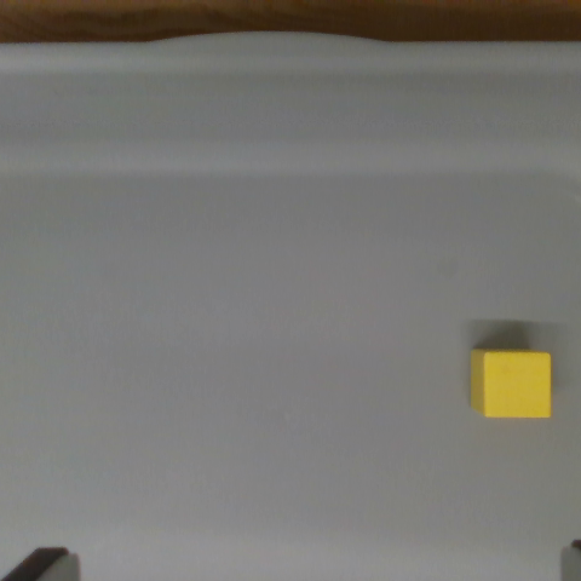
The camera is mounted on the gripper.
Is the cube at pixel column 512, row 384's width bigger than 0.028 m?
yep
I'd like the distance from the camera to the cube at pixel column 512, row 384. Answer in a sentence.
The distance between the lens and the cube at pixel column 512, row 384 is 48.6 cm.
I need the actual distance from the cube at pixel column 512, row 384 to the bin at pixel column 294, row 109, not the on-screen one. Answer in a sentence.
The distance from the cube at pixel column 512, row 384 to the bin at pixel column 294, row 109 is 24.5 cm.
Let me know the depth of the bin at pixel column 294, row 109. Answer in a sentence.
From where the picture was taken, the bin at pixel column 294, row 109 is about 53.4 cm away.
